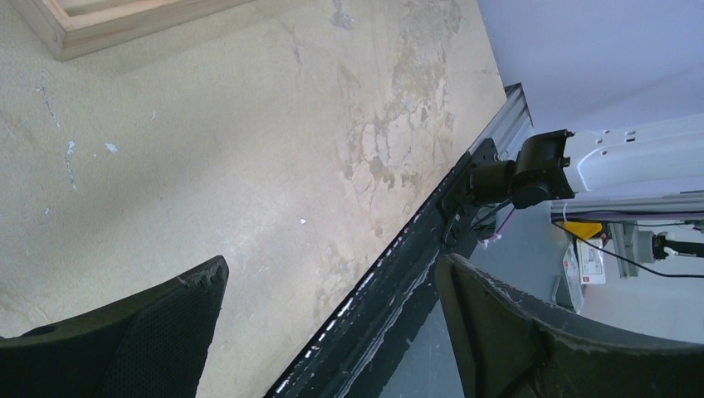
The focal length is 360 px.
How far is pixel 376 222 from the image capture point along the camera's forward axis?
415mm

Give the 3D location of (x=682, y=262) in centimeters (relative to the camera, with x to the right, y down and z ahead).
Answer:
(108.5, 20.0, 118.0)

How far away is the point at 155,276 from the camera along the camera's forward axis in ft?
0.828

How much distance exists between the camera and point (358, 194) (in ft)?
1.301

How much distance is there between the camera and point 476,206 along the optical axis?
1.809 ft

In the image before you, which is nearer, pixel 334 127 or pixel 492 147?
pixel 334 127

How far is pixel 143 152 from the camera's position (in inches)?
9.86

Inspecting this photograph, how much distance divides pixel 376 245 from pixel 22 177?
12.08 inches

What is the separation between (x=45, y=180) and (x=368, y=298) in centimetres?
29.7

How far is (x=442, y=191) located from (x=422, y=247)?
0.301 ft

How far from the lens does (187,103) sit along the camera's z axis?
0.897ft

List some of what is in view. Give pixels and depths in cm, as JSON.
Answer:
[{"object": "bare table", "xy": [207, 149], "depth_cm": 28.3}]

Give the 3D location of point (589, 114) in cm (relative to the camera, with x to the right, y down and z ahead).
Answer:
(44.2, -16.8, 67.1)

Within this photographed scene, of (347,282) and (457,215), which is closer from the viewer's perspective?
(347,282)

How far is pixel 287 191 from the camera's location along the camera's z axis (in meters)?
0.332

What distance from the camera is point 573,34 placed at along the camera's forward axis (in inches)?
24.11

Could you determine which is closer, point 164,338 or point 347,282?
point 164,338

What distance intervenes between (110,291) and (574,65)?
2.472ft
